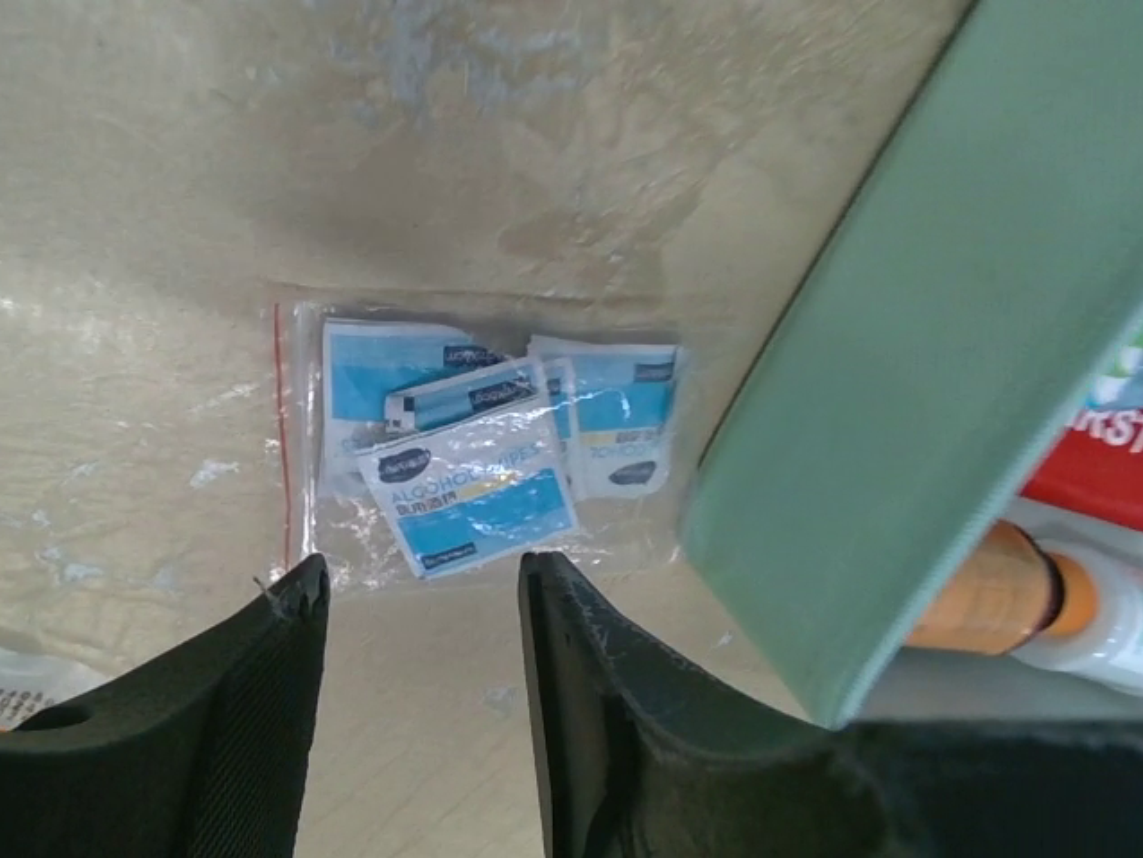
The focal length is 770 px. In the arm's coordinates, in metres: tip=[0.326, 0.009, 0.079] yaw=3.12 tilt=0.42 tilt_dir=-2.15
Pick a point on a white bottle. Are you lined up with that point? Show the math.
White bottle: pixel (1136, 638)
Where the gripper would land: (398, 437)
Error right in the picture ≈ 0.235 m
Error up in the picture ≈ -0.083 m
Picture right, in the arm's axes = (cos(yaw), sin(yaw)) = (cos(3.12), sin(3.12)) = (-1.000, 0.022)
Picture up, in the arm's axes = (-sin(yaw), cos(yaw)) = (-0.022, -1.000)
Move = error right × picture right + error up × picture up = 0.235 × (-1.000, 0.022) + (-0.083) × (-0.022, -1.000) = (-0.233, 0.088) m
Target = tip + move = (0.326, 0.009) + (-0.233, 0.088) = (0.093, 0.097) m
Distance to move = √((-0.233)² + 0.088²) = 0.249 m
Lined up (within 0.02 m)? 0.249 ≥ 0.02, so no
